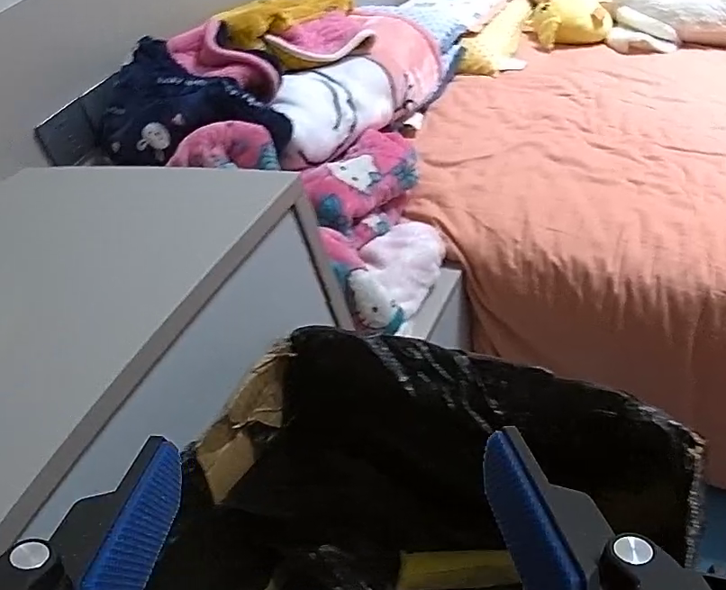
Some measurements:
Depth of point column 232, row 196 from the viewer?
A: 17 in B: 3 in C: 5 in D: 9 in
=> A
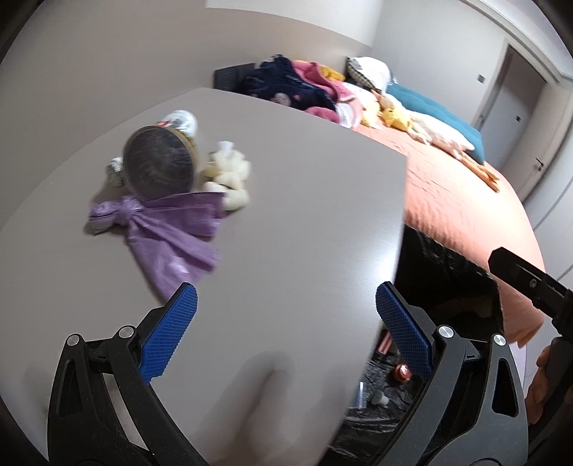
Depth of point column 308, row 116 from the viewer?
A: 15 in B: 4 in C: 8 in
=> A
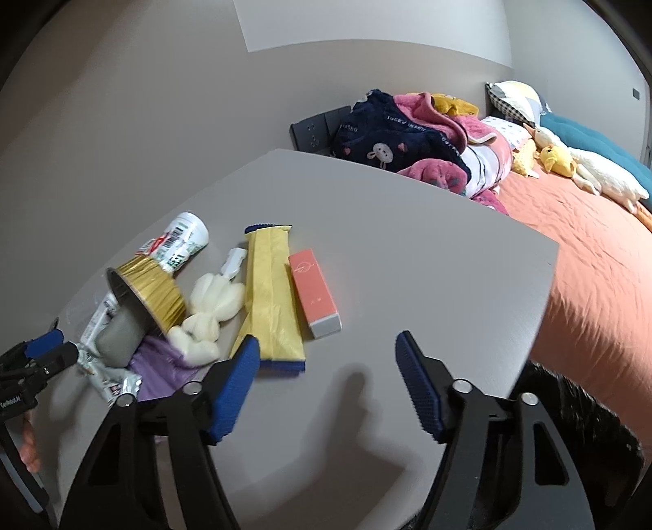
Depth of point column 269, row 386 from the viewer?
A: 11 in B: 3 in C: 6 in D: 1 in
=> C
